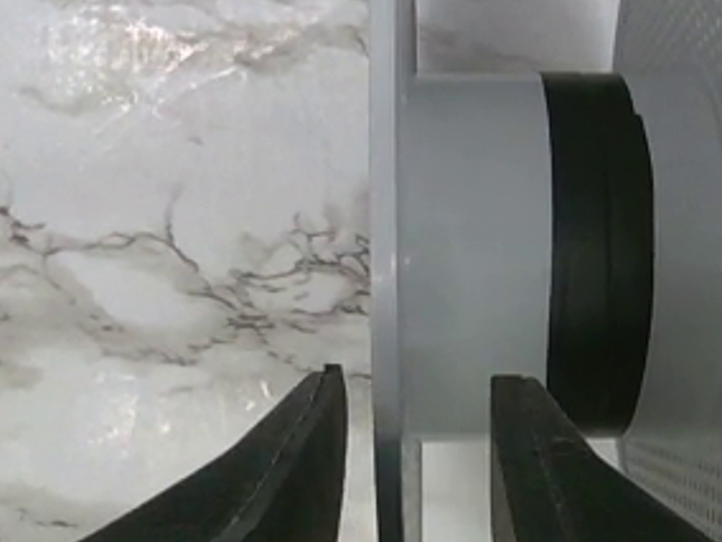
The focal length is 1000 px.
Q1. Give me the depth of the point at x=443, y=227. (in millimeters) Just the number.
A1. 178

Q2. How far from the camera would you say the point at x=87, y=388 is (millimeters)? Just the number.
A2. 339

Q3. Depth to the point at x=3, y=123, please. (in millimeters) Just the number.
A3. 326

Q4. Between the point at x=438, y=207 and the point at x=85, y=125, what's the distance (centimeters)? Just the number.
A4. 18.1

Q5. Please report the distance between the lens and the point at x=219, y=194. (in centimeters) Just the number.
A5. 32.5

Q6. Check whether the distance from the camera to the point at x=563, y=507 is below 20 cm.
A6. Yes.

